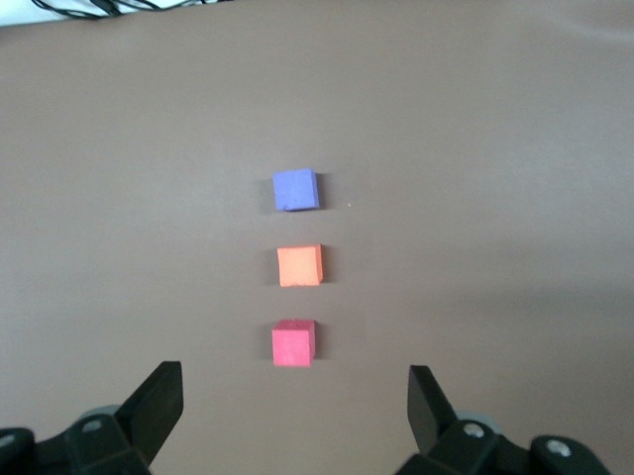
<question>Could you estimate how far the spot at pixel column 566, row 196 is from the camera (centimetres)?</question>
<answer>about 59.9 centimetres</answer>
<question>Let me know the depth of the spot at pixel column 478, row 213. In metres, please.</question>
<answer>about 0.617 metres</answer>
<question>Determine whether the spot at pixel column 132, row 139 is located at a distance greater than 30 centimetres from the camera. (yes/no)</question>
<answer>yes</answer>
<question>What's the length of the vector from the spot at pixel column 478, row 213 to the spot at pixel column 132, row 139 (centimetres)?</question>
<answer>about 60.9 centimetres</answer>
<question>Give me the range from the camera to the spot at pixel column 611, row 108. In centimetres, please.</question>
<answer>about 58.3 centimetres</answer>
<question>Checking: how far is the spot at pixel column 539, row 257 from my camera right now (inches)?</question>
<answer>about 24.0 inches</answer>
